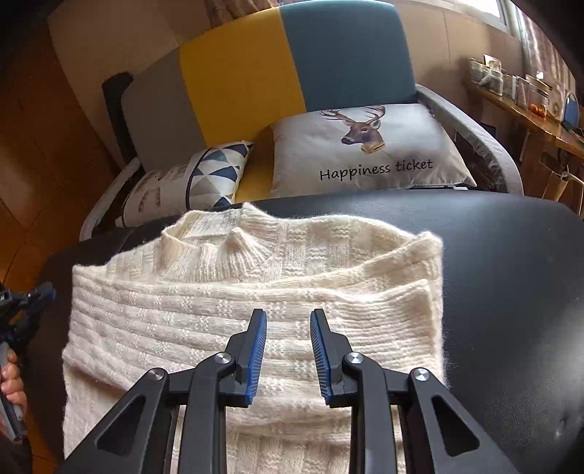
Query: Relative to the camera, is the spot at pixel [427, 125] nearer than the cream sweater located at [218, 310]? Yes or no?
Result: No
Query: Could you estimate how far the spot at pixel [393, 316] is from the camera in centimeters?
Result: 12.5 cm
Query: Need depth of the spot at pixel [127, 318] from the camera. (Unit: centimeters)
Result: 18.3 cm
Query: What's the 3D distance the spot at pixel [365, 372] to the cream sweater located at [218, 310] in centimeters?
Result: 12.8 cm
